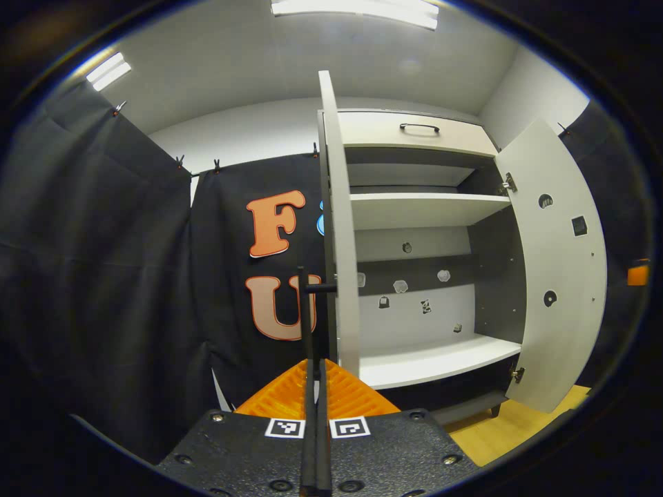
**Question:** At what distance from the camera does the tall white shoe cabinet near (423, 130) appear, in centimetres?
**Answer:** 19.9 centimetres.

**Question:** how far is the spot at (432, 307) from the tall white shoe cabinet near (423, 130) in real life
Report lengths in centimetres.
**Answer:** 26.2 centimetres.

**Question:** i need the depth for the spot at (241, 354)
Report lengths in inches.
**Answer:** 15.8 inches.

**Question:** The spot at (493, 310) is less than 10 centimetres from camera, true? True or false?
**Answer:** False.

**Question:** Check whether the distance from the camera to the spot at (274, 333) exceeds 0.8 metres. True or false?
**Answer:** False.

